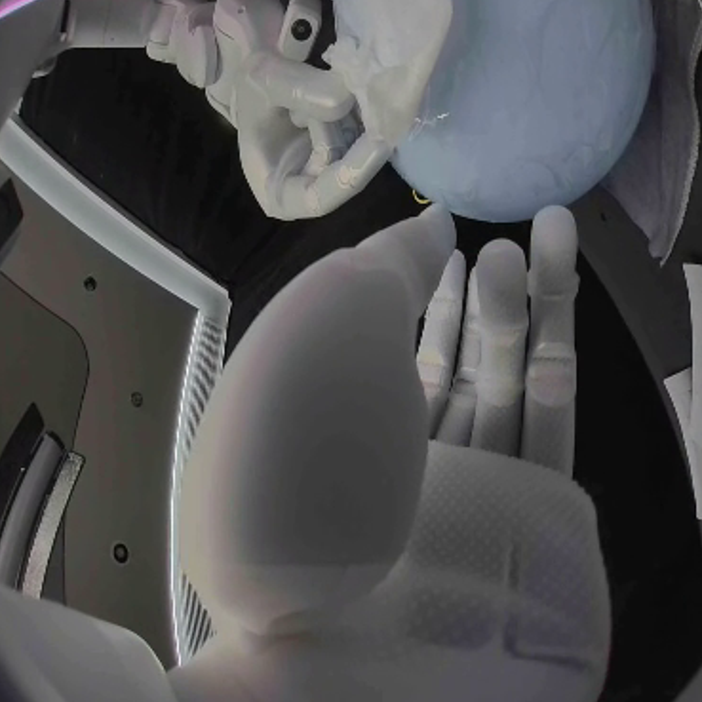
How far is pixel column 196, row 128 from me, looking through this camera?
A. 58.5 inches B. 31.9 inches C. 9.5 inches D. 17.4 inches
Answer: B.
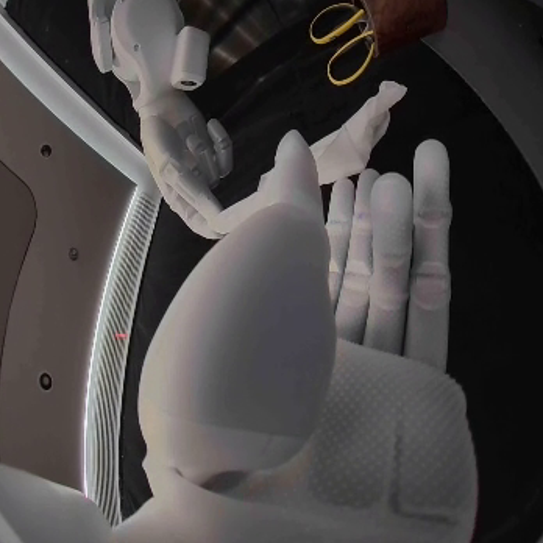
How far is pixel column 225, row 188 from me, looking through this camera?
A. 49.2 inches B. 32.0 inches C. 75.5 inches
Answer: B.
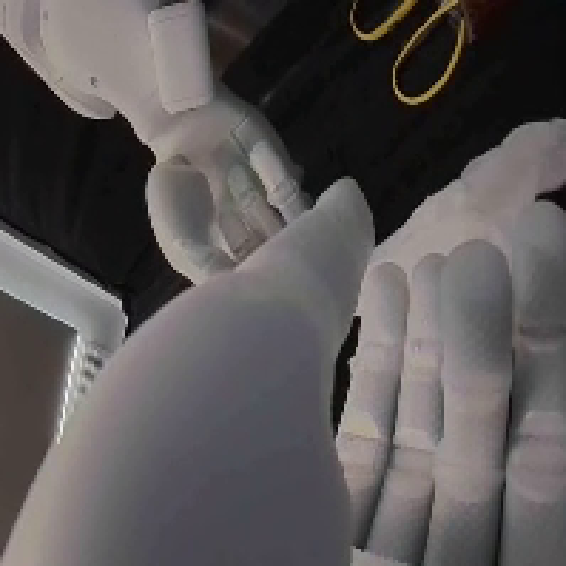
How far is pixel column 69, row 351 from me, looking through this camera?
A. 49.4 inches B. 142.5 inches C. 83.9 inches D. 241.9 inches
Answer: A.
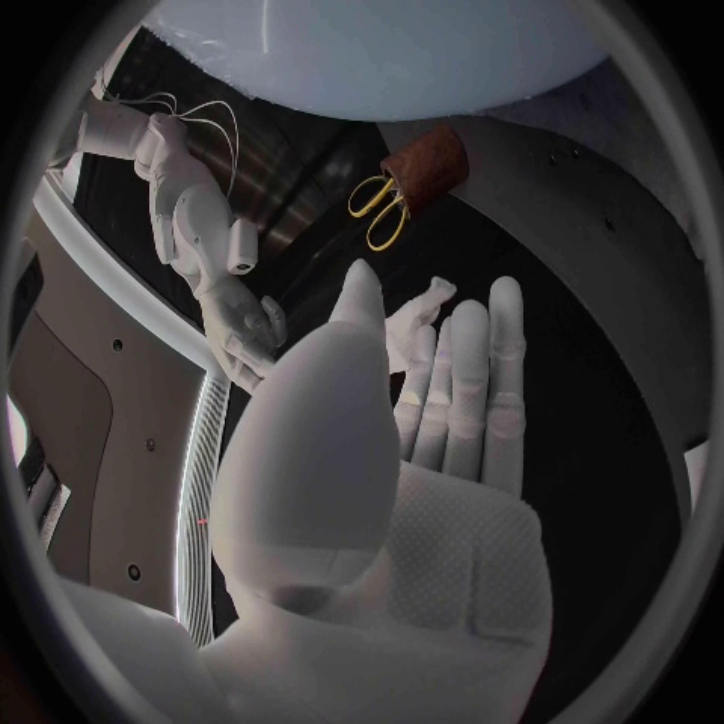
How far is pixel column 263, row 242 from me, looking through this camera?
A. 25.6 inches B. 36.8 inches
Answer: B.
